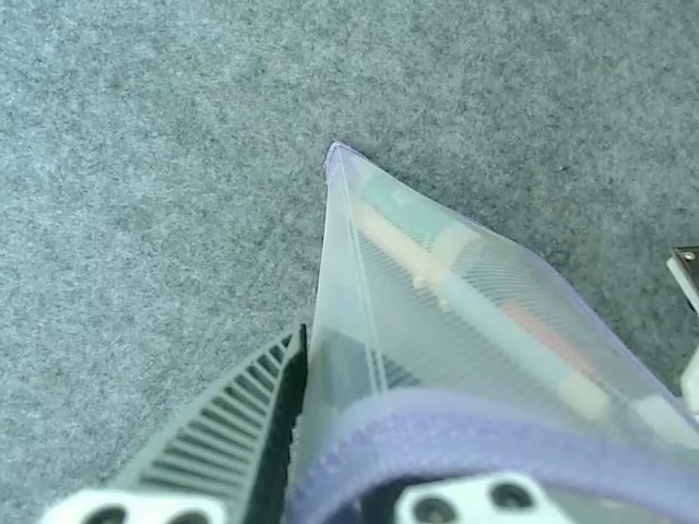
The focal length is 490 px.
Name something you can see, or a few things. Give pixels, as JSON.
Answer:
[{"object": "pouch", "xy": [470, 317]}]

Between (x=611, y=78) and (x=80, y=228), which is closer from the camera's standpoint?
(x=80, y=228)

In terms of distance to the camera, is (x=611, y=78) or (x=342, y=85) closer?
(x=342, y=85)

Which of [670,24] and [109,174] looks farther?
[670,24]

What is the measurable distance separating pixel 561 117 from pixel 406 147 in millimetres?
93

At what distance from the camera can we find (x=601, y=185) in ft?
0.944

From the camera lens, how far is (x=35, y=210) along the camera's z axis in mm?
240

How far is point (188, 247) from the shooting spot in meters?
0.252

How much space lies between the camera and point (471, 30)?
0.271 m

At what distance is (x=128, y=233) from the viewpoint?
0.812ft

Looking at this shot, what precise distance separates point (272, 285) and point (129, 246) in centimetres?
7.4

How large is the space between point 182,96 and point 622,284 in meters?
0.266

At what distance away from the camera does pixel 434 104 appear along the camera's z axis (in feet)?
0.881

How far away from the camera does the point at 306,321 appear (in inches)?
10.37

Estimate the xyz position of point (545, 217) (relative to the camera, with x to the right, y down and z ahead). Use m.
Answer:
(0.114, -0.026, 0.283)

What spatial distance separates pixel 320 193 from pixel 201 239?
0.066m

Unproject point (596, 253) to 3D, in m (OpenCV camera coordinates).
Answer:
(0.146, -0.005, 0.289)

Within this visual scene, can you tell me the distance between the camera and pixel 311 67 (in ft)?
0.844
